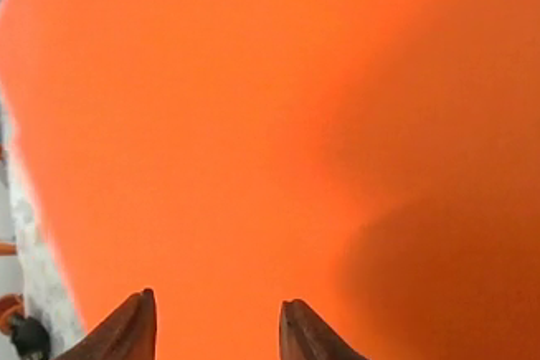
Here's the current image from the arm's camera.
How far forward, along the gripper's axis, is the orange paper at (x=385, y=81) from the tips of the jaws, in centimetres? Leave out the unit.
4.7
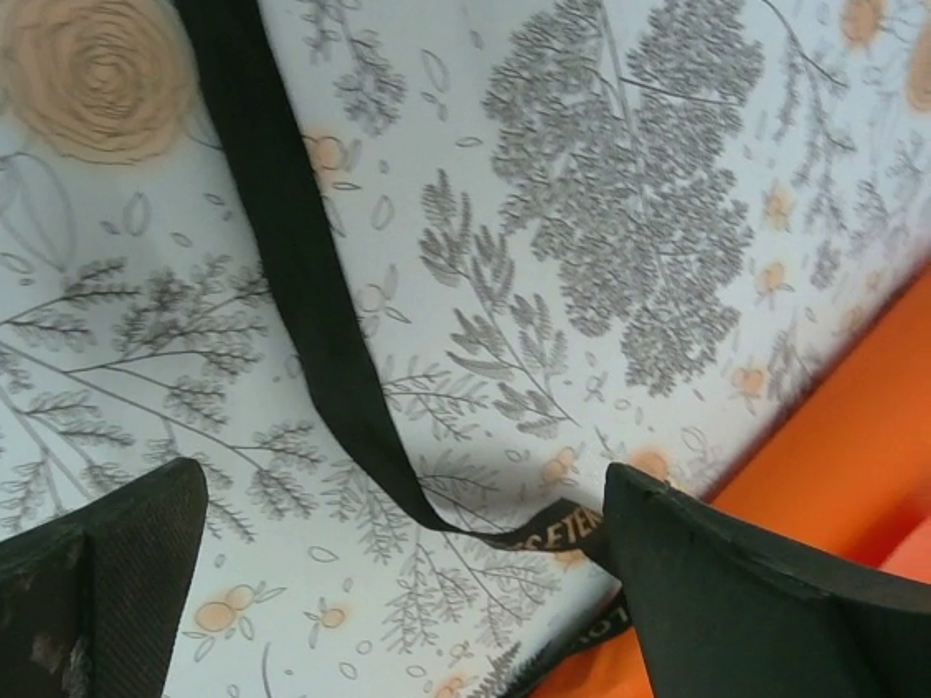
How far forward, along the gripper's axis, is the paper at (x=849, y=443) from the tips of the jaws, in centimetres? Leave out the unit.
8.3
